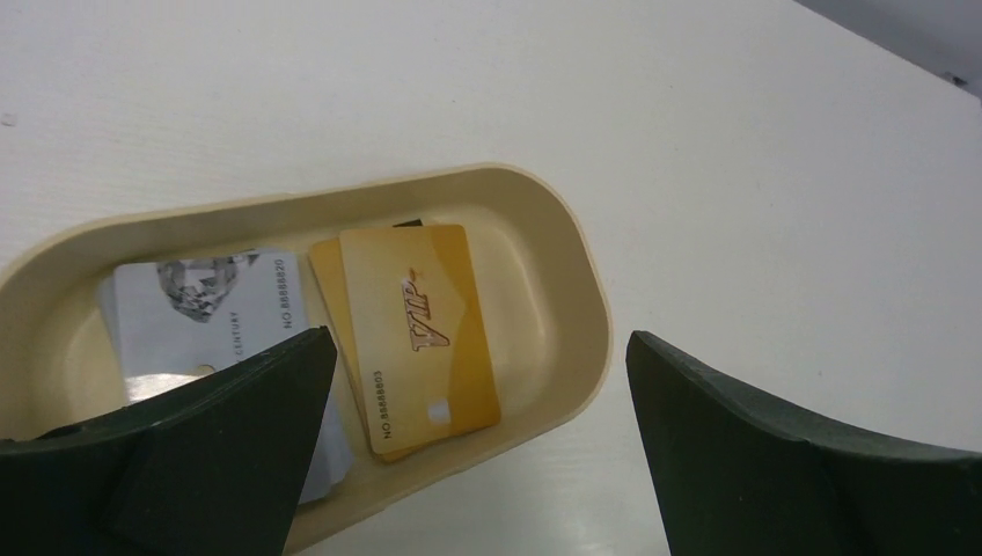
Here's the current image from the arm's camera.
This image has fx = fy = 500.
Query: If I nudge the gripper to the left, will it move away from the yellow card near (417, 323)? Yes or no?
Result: No
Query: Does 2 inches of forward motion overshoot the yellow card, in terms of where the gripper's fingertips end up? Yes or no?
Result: Yes
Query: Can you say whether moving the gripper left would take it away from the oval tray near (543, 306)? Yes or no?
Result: Yes
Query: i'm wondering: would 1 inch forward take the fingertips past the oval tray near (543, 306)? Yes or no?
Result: No
